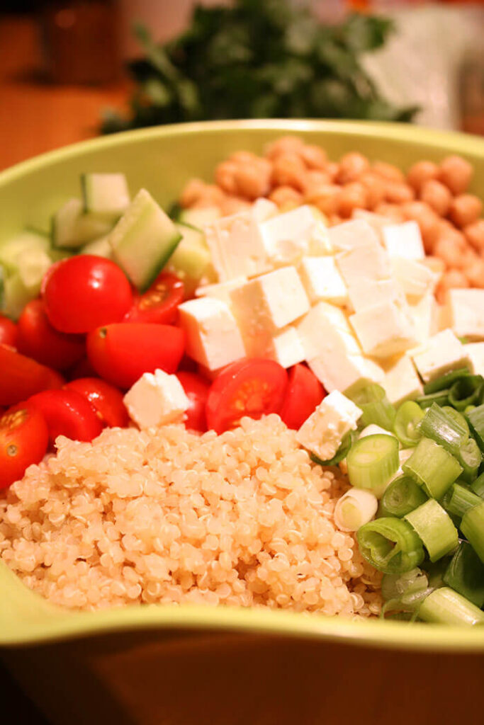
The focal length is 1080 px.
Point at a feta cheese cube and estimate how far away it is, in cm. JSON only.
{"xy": [210, 332], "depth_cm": 27.1}
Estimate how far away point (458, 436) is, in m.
0.241
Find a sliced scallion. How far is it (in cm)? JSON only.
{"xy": [373, 462], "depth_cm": 23.9}
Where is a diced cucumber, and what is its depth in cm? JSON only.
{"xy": [144, 240], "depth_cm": 28.3}
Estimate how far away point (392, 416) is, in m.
0.260
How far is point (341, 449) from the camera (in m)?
0.248
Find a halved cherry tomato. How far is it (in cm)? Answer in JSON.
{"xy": [134, 350], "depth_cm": 26.8}
